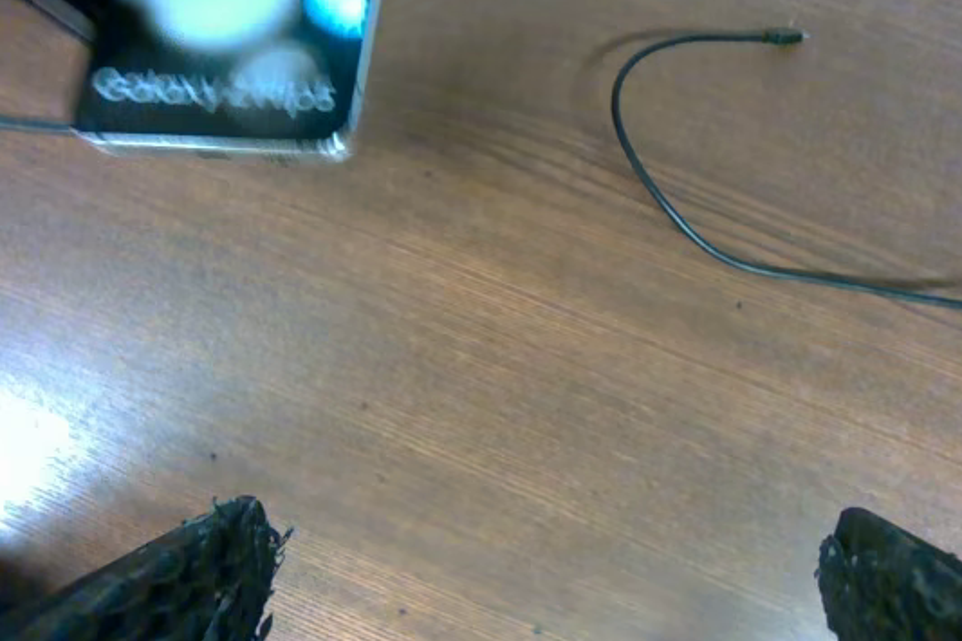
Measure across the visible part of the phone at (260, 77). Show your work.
Physical size ≈ 6.8 cm
Opposite edges: (85, 77), (365, 77)
Size in the image = 365 − 85 = 280 px
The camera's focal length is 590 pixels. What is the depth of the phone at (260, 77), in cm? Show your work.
Depth = focal length × physical size ÷ size in the image = 590 × 6.8 ÷ 280 = 14.3 cm
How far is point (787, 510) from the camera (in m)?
0.310
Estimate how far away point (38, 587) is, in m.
0.315
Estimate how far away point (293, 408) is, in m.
0.331
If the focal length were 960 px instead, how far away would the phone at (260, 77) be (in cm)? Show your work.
Depth = focal length × physical size ÷ size in the image = 960 × 6.8 ÷ 280 = 23.3 cm
